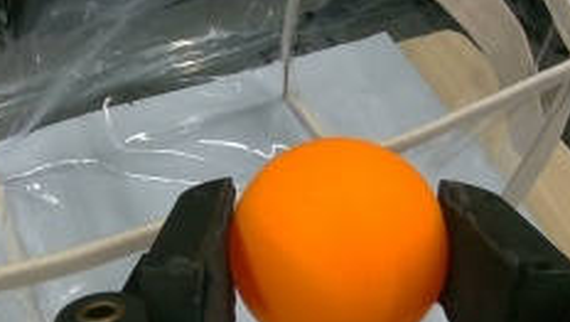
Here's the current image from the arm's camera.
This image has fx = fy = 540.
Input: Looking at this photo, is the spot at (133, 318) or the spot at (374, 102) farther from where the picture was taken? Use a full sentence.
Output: In terms of distance to the camera, between the spot at (133, 318) and the spot at (374, 102) the larger belongs to the spot at (374, 102).
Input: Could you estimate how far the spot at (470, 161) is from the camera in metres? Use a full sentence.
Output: The spot at (470, 161) appears at a camera distance of 0.432 meters.
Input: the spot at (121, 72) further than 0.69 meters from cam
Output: No.
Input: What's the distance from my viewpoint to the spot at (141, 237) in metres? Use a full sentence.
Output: The distance from the camera to the spot at (141, 237) is 0.132 meters.
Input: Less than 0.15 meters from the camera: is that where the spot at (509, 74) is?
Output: No.
